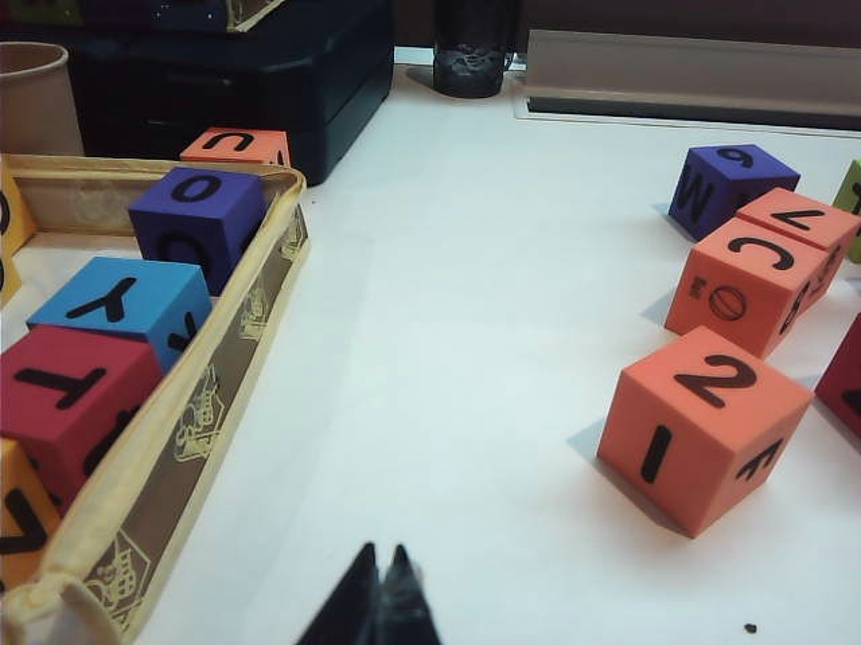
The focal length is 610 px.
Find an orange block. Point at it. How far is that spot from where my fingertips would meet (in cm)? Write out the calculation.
Where the fingertips would meet: pixel (382, 568), depth ≈ 9.5 cm
Orange block: pixel (704, 417), depth ≈ 21.4 cm
Forward = object depth - fingertip depth = 21.4 - 9.5 = 11.9 cm
Right of the fingertips ≈ 10.1 cm
Down from the fingertips ≈ -0.5 cm
Distance = √(forward² + right² + down²) = √(11.9² + 10.1² + (-0.5)²) = 15.6 cm
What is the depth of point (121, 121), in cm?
42.0
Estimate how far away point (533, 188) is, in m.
0.470
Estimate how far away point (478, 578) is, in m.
0.217
